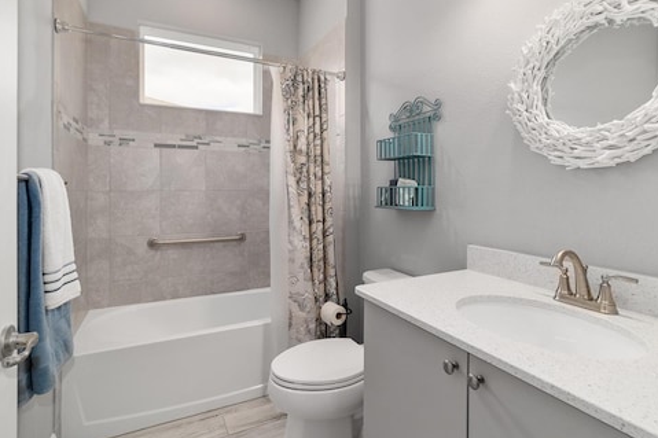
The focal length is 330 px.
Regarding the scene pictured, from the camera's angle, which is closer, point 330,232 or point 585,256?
point 585,256

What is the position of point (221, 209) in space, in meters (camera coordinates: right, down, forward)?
(-0.87, -0.09, 2.66)

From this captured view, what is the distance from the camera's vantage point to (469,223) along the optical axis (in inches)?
57.7

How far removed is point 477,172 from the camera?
1404 millimetres

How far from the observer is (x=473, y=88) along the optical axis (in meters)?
1.38

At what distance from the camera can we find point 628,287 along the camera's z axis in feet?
3.18

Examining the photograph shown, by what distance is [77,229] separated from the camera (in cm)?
199

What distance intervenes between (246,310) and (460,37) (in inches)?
92.1

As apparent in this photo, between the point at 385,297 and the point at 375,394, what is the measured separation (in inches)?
13.2

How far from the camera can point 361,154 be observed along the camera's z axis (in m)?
2.17

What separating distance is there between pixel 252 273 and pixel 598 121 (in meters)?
2.44

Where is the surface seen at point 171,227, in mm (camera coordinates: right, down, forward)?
(-1200, 51, 2493)

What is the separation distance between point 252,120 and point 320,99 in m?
0.88

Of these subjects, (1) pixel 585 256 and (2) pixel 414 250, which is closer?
(1) pixel 585 256

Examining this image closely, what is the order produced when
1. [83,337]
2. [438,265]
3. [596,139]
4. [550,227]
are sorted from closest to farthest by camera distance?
[596,139]
[550,227]
[438,265]
[83,337]

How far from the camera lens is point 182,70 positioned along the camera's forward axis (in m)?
2.51

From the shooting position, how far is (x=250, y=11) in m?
2.60

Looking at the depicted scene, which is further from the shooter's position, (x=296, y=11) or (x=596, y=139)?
(x=296, y=11)

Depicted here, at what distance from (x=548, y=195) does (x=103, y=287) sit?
104 inches

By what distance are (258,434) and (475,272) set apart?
1341 mm

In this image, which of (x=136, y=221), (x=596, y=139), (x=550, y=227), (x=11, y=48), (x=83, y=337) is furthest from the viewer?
(x=136, y=221)

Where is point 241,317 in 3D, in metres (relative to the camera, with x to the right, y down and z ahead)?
(-0.70, 0.77, 2.66)

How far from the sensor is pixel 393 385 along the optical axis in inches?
41.6
